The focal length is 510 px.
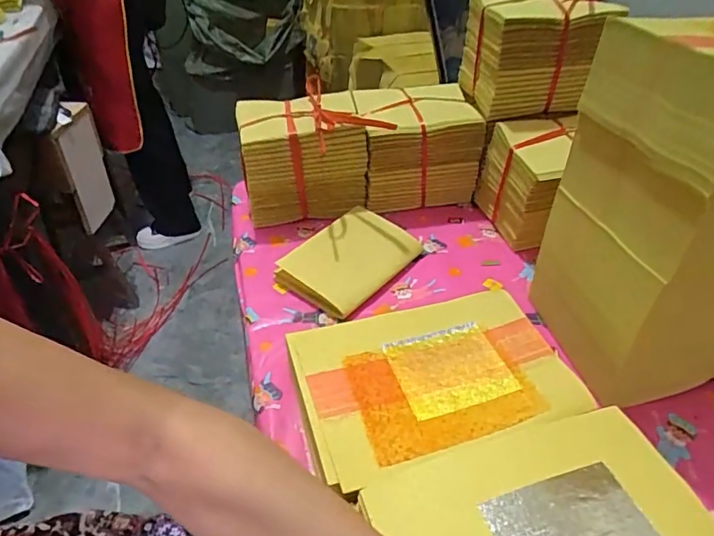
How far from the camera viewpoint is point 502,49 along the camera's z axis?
0.612 m

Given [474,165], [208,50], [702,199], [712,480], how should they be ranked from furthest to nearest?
[208,50], [474,165], [712,480], [702,199]

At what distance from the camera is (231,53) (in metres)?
2.409

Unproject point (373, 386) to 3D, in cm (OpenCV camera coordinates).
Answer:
(1.5, 10.8, 46.2)

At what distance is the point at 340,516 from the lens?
0.275 m

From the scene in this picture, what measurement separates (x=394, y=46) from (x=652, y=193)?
138.7 cm

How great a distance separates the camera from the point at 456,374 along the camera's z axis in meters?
0.473

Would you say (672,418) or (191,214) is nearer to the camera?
(672,418)

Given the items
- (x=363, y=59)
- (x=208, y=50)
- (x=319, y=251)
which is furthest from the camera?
(x=208, y=50)

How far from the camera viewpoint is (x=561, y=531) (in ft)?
1.143

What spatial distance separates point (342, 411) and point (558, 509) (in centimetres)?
18.0

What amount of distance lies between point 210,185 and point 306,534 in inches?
81.73

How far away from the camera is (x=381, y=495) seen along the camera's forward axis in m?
0.377

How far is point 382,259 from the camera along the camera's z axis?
633 mm

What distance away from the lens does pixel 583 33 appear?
0.625 m

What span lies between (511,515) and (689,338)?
239 mm

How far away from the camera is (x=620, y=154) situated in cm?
42.8

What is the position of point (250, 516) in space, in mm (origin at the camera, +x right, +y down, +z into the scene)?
(-57, 133, 272)

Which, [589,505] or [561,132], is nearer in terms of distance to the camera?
[589,505]

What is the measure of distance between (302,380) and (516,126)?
436 mm

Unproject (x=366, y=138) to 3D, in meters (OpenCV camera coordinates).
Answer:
(0.012, -0.167, 0.650)

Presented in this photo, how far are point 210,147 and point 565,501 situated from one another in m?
2.265

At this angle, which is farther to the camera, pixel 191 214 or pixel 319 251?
pixel 191 214
